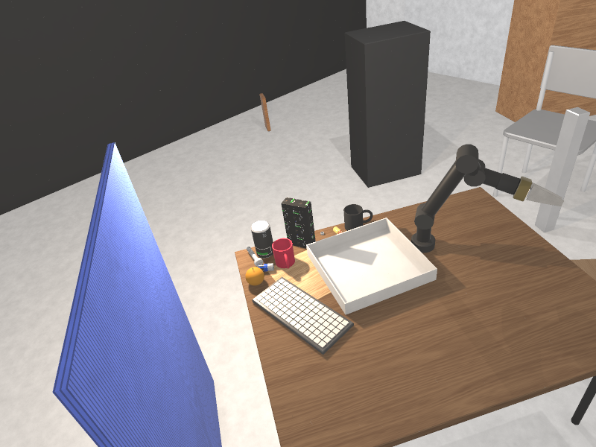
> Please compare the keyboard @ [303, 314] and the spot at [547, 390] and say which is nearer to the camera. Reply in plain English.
When the keyboard @ [303, 314] and the spot at [547, 390] are compared by distance to the camera, the closer is the spot at [547, 390].
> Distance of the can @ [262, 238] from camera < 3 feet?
No.
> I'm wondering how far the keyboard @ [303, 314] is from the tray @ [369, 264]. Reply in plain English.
From the tray @ [369, 264] to the keyboard @ [303, 314] it is 1.0 feet.
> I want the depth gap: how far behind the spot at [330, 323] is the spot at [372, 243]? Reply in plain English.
Relative to the spot at [330, 323], the spot at [372, 243] is further back by 0.9 feet.
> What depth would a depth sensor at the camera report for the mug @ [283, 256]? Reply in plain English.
Measured from the camera, the mug @ [283, 256] is 4.6 feet away.
